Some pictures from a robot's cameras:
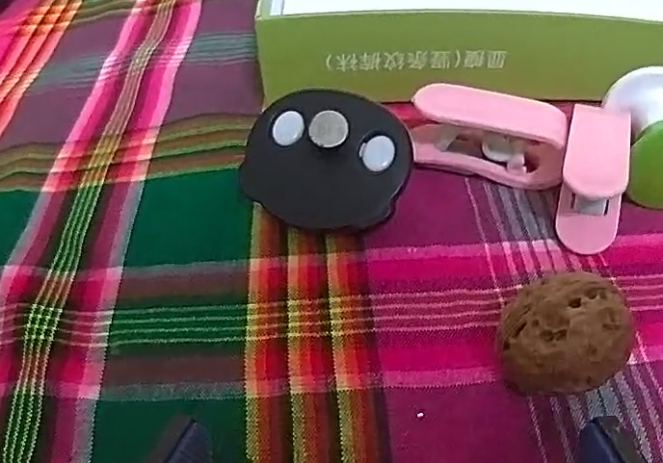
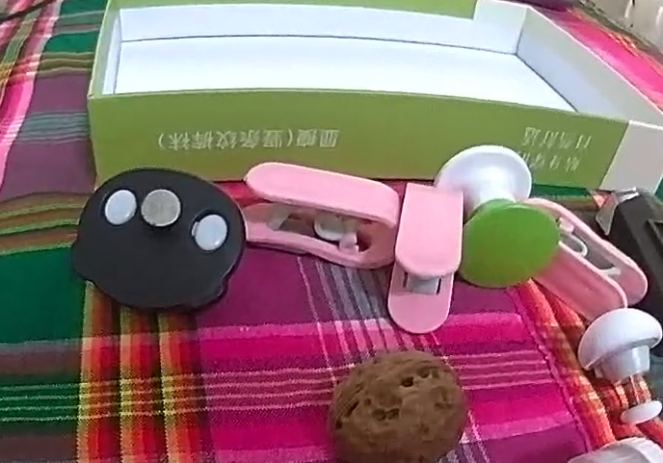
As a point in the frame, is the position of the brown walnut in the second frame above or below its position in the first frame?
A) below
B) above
A

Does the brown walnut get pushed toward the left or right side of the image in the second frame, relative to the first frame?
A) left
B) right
A

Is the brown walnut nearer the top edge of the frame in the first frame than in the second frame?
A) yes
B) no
A

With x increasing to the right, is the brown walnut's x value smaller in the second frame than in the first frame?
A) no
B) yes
B

